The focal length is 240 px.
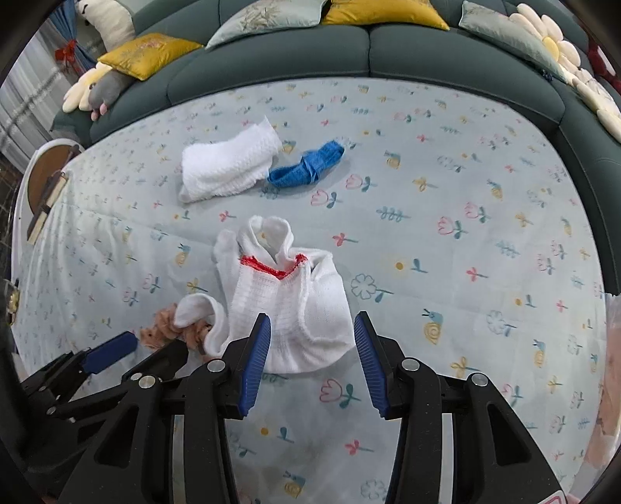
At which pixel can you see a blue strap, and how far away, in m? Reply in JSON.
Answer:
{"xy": [306, 166], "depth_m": 0.174}

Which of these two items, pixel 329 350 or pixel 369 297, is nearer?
pixel 329 350

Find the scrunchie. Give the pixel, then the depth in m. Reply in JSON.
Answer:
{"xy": [159, 330], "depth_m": 0.144}

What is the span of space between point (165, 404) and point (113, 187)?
0.350 meters

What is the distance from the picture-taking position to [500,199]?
0.156 meters

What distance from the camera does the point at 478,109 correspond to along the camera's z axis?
20.6cm

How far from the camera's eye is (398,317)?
0.139 meters

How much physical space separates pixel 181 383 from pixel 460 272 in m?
0.169

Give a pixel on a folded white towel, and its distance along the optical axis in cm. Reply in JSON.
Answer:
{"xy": [229, 166], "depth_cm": 18.6}

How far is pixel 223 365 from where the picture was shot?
76 millimetres

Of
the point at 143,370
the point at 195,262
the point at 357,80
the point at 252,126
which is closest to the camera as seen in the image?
the point at 143,370

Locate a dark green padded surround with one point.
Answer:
(349, 54)

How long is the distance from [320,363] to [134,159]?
0.380m

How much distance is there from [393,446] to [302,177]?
19.9cm

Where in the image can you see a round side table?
(46, 182)

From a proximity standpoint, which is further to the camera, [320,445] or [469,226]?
[469,226]

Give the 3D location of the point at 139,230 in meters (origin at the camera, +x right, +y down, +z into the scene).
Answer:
(-0.182, -0.032, 0.205)

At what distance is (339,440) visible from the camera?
4.49 inches

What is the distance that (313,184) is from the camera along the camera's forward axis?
0.615ft

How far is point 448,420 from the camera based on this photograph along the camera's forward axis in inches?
4.20

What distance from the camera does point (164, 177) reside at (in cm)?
23.1

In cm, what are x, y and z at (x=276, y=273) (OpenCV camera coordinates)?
(-2.1, 0.7, 13.8)
